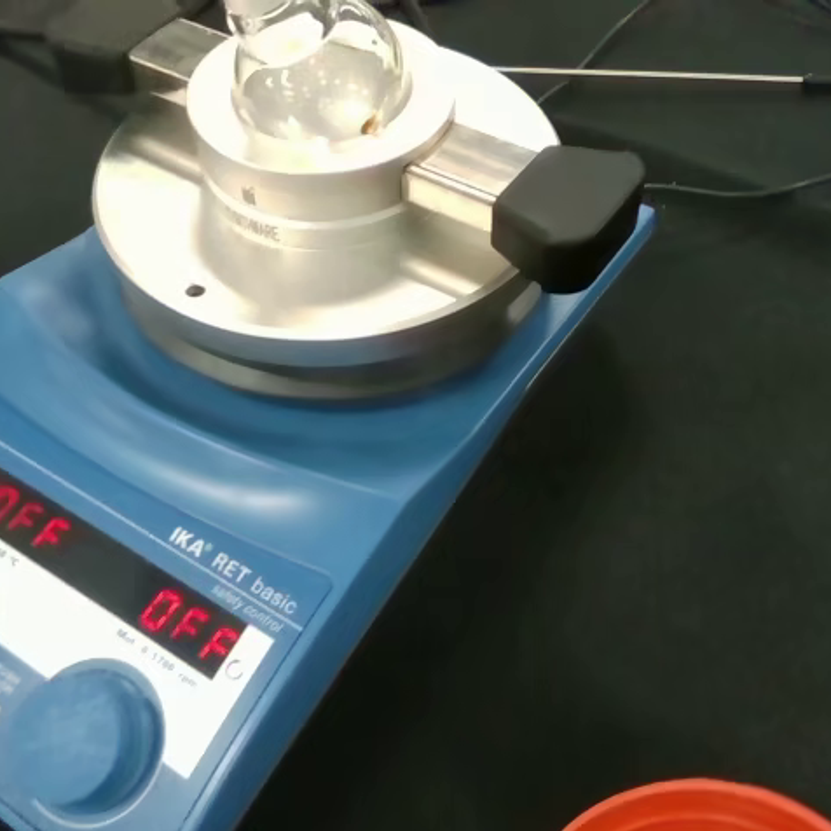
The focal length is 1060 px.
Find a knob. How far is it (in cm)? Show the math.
Position in the image: (88, 732)
Edge pixels: (13, 741), (161, 741)
Apparent size = 161 - 13 = 148 px
Physical size: about 3.7 cm
Depth = focal length * physical size / apparent size = 1060 * 3.7 / 148 = 26.5 cm
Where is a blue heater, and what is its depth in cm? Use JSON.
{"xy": [138, 507], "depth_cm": 29.9}
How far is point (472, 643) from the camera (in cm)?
32.8
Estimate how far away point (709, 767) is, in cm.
30.1
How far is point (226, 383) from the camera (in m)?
0.312
